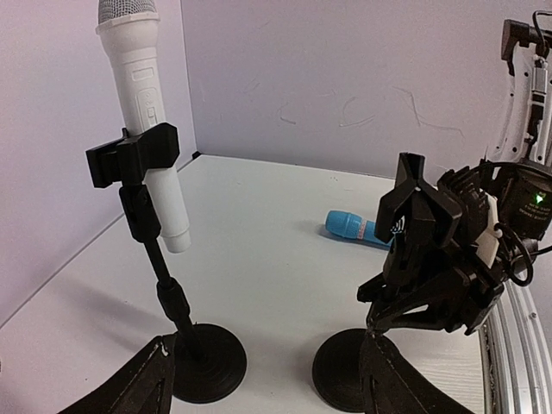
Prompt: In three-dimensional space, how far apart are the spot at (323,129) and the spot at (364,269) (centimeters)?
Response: 43.0 cm.

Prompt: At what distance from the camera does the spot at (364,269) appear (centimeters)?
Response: 44.4 cm.

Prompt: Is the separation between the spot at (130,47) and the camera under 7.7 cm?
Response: Nope.

